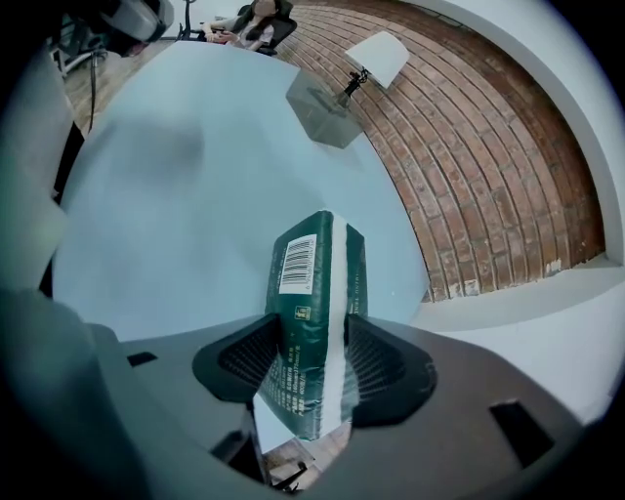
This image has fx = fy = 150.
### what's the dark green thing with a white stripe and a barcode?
It's a packet with printed wrapping.

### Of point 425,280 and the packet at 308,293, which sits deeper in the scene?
Point 425,280.

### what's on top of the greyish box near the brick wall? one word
Lamp

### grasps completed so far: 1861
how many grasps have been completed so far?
1861 grasps

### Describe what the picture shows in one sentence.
A gripper holds a dark green packet over a pale table, with a lamp on a greyish box by a brick wall and a person seated in the background.

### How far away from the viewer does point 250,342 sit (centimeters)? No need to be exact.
Roughly 6 cm.

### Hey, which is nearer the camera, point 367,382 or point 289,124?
Point 367,382.

